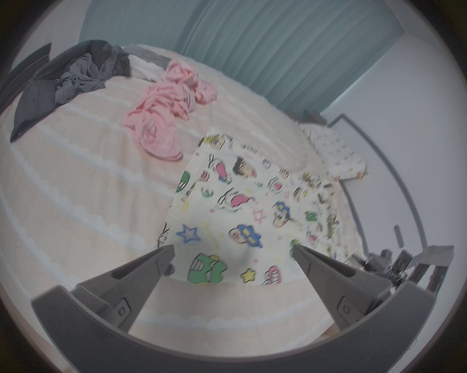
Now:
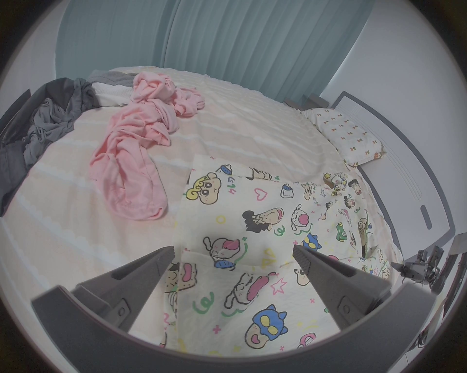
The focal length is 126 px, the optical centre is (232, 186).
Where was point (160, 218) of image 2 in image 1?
[177, 160]
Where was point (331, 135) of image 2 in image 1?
[321, 149]
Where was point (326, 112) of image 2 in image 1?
[321, 129]
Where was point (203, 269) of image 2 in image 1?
[202, 195]
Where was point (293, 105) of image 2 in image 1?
[293, 117]
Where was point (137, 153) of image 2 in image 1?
[167, 116]
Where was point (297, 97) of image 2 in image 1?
[299, 111]
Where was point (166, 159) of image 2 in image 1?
[184, 128]
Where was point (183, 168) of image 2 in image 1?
[196, 137]
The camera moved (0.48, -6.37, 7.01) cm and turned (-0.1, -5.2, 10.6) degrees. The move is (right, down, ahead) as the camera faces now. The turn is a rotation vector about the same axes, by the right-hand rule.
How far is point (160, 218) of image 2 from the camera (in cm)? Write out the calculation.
Match in image 1: (177, 160)
Lens distortion: too large to triangulate
Depth ≈ 13.5 cm
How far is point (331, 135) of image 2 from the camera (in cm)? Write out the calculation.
Match in image 1: (321, 149)
Lens distortion: too large to triangulate
Depth ≈ 69.6 cm
